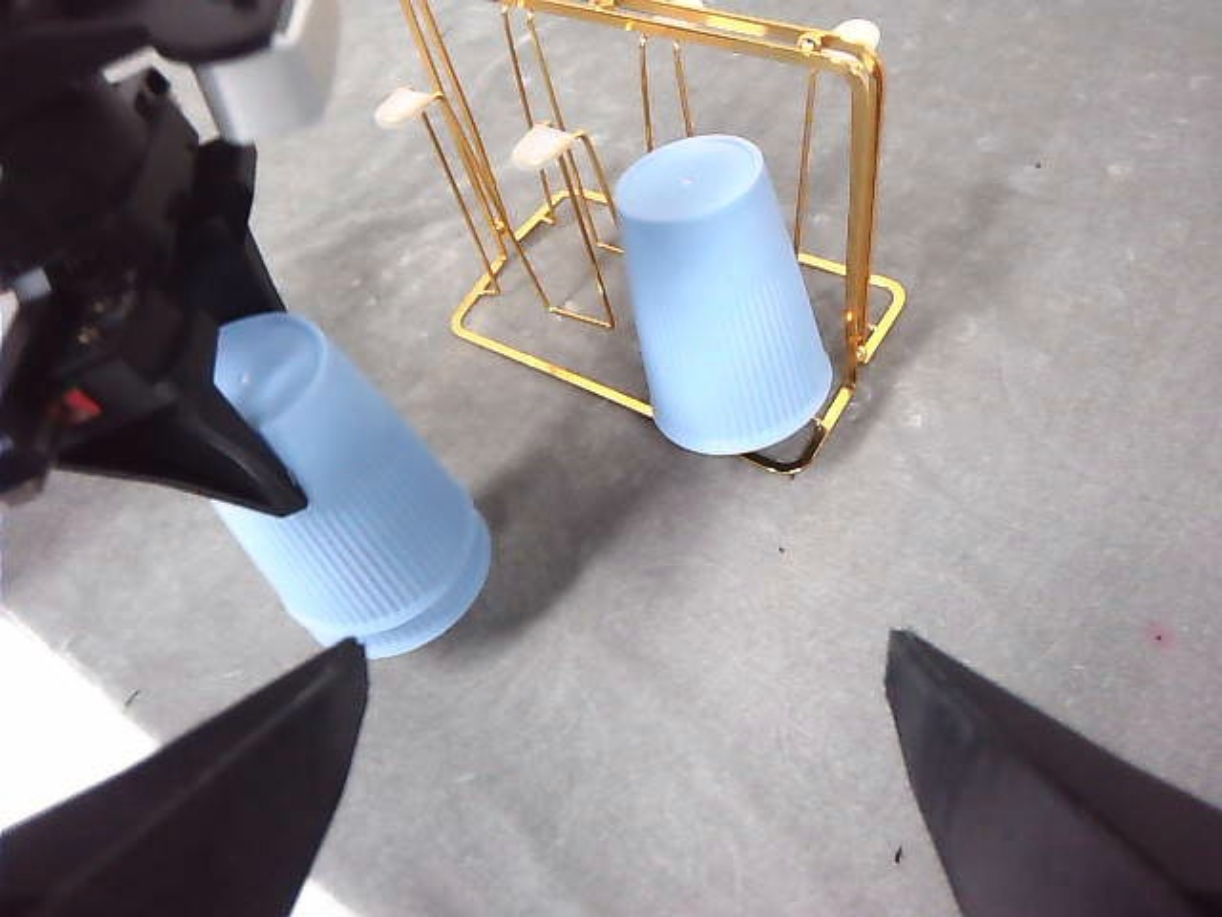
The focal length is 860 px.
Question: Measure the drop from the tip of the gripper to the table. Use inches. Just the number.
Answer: 9.3

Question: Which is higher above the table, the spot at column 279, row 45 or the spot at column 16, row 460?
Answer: spot at column 279, row 45

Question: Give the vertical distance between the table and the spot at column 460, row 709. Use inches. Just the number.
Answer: 0.0

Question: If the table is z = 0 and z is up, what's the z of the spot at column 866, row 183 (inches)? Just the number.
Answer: 4.8

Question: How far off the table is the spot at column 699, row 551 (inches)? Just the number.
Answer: 0.0

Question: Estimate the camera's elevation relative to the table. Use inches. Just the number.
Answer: 13.9

